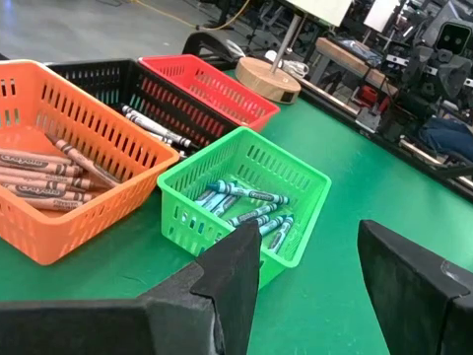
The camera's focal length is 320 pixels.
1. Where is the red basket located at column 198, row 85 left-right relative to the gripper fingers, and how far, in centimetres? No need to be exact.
left by 13 cm
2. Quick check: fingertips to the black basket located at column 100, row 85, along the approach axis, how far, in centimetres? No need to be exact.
~26 cm
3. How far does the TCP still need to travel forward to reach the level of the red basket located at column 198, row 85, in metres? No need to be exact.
~0.40 m
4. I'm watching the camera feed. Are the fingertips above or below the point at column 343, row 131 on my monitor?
below
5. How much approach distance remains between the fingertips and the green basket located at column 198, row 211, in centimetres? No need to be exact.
~10 cm
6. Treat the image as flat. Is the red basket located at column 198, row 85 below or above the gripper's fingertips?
above
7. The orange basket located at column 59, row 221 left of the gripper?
yes
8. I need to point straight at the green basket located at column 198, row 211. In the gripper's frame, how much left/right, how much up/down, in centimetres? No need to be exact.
left by 7 cm, down by 4 cm
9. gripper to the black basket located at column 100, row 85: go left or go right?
left
